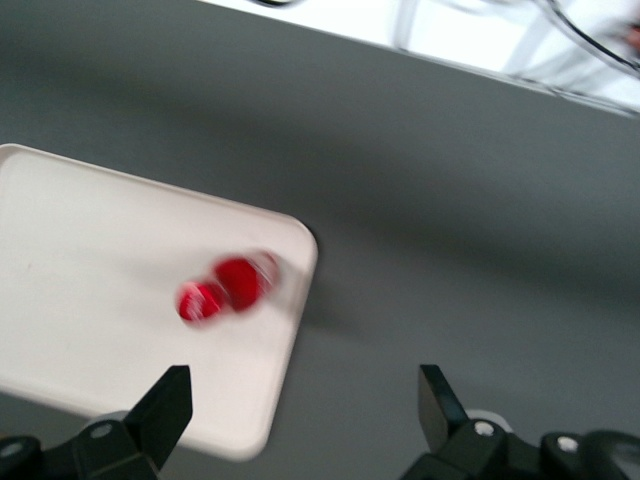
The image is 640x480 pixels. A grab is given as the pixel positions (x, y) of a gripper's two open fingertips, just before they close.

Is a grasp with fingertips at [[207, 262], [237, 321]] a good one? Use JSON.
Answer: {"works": true}

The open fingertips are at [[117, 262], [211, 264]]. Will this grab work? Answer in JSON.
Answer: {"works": false, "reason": "slips"}

